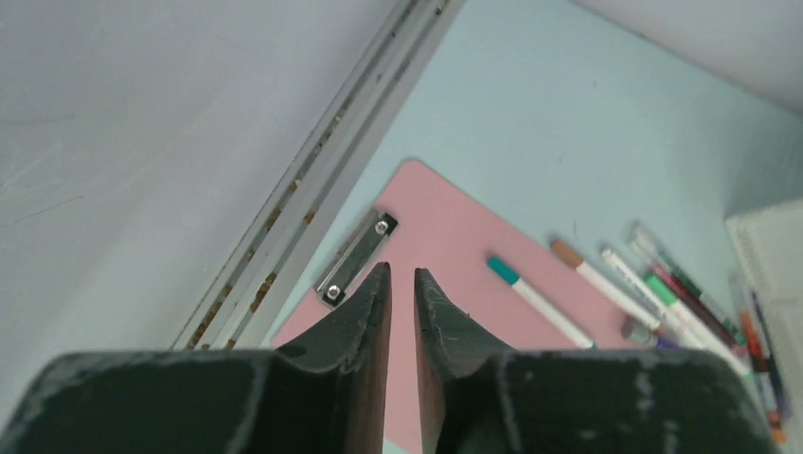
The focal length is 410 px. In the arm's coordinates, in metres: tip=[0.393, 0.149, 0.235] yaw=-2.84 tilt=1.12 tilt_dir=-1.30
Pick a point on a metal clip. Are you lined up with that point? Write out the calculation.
Metal clip: pixel (361, 248)
Where the gripper would land if it went straight down: (389, 306)
Offset right in the image ≈ -0.026 m
Offset up in the image ≈ 0.052 m
Image right, in the arm's axes = (cos(yaw), sin(yaw)) = (cos(-2.84), sin(-2.84)) = (-0.955, -0.297)
Image up, in the arm's axes = (-sin(yaw), cos(yaw)) = (0.297, -0.955)
Move = offset right · image right + offset up · image up = -0.026 · (-0.955, -0.297) + 0.052 · (0.297, -0.955) = (0.040, -0.042) m
Goal = tip + move = (0.393, 0.149) + (0.040, -0.042) = (0.433, 0.107) m
Length of the move = √(0.040² + (-0.042)²) = 0.058 m
Lined up (within 0.02 m)? 0.058 ≥ 0.02, so no
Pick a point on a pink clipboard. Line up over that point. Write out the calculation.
Pink clipboard: pixel (450, 232)
Where the gripper would land if it went straight down: (389, 306)
Offset right in the image ≈ 0.057 m
Offset up in the image ≈ 0.068 m
Image right, in the arm's axes = (cos(yaw), sin(yaw)) = (cos(-2.84), sin(-2.84)) = (-0.955, -0.297)
Image up, in the arm's axes = (-sin(yaw), cos(yaw)) = (0.297, -0.955)
Move = offset right · image right + offset up · image up = 0.057 · (-0.955, -0.297) + 0.068 · (0.297, -0.955) = (-0.034, -0.082) m
Goal = tip + move = (0.393, 0.149) + (-0.034, -0.082) = (0.359, 0.067) m
Length of the move = √((-0.034)² + (-0.082)²) = 0.089 m
Lined up already (within 0.02 m)? 0.089 ≥ 0.02, so no
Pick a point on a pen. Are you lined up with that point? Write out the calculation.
Pen: pixel (497, 265)
Where the gripper would land if it went straight down: (389, 306)
Offset right in the image ≈ 0.098 m
Offset up in the image ≈ 0.036 m
Image right, in the arm's axes = (cos(yaw), sin(yaw)) = (cos(-2.84), sin(-2.84)) = (-0.955, -0.297)
Image up, in the arm's axes = (-sin(yaw), cos(yaw)) = (0.297, -0.955)
Move = offset right · image right + offset up · image up = 0.098 · (-0.955, -0.297) + 0.036 · (0.297, -0.955) = (-0.083, -0.063) m
Goal = tip + move = (0.393, 0.149) + (-0.083, -0.063) = (0.310, 0.086) m
Length of the move = √((-0.083)² + (-0.063)²) = 0.104 m
Lined up (within 0.02 m)? 0.104 ≥ 0.02, so no
